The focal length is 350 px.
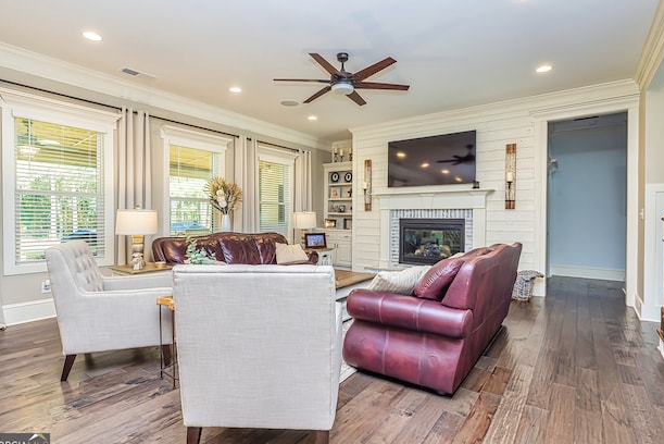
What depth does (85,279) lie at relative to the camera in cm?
247

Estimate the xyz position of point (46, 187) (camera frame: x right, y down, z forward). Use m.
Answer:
(-3.07, -0.37, 3.77)

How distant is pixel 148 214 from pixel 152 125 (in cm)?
146

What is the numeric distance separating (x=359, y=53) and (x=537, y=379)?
3.18 m

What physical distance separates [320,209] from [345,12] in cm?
483

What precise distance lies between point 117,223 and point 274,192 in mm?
3024

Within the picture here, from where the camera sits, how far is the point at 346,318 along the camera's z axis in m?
3.68

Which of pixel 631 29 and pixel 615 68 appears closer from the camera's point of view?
pixel 631 29

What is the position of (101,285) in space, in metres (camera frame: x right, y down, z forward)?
(-1.81, 0.50, 2.77)

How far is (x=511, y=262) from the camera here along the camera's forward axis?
3106 millimetres

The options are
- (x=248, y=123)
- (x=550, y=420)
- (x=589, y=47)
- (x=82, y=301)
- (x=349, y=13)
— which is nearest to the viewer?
(x=550, y=420)

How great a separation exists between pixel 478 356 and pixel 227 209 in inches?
154

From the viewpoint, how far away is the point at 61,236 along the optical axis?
3.89 metres

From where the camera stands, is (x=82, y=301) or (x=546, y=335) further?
(x=546, y=335)

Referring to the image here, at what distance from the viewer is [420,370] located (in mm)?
2186

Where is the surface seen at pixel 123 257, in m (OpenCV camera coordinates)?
(-2.54, 0.43, 4.28)

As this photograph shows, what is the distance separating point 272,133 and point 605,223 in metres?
6.13

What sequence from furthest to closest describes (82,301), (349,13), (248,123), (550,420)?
(248,123) → (349,13) → (82,301) → (550,420)

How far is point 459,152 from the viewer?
537 centimetres

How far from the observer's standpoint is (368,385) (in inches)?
91.1

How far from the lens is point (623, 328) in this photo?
11.5ft

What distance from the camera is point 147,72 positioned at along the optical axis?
156 inches

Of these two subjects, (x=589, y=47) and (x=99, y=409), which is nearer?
(x=99, y=409)
